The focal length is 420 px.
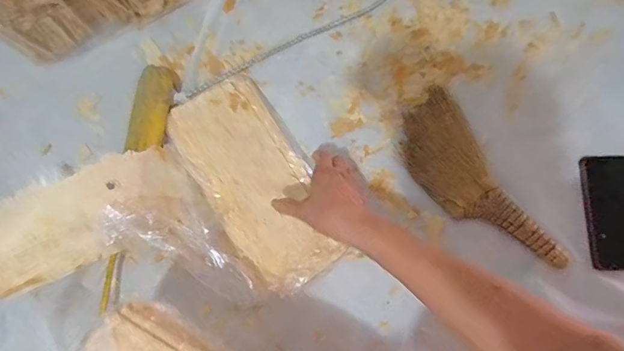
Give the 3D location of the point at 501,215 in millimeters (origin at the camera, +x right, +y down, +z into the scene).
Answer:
(265, 56, 587)

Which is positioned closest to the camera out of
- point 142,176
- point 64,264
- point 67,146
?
point 64,264

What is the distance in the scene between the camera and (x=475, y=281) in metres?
0.366

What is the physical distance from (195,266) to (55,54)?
39.4 centimetres

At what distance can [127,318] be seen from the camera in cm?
38.1

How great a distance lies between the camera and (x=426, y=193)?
1.995ft

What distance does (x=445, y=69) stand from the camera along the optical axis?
639 millimetres

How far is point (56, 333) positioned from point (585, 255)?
742 mm

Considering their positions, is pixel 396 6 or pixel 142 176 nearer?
pixel 142 176

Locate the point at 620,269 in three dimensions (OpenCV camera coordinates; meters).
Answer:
(0.436, 0.133, 0.592)

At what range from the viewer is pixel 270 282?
0.562m

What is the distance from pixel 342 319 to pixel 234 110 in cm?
34.1

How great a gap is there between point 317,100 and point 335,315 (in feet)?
1.042

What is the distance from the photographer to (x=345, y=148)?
2.044 feet

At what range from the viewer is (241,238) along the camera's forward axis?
0.576 metres

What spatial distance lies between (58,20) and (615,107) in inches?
32.29

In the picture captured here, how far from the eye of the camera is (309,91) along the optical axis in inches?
25.18

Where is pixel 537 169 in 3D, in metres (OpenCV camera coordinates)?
(0.331, -0.009, 0.614)

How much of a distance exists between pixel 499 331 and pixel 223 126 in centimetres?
43.8

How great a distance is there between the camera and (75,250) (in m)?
0.510

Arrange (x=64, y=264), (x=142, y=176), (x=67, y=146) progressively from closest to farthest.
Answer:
1. (x=64, y=264)
2. (x=142, y=176)
3. (x=67, y=146)

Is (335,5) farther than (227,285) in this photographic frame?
Yes

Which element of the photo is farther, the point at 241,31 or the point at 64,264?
the point at 241,31
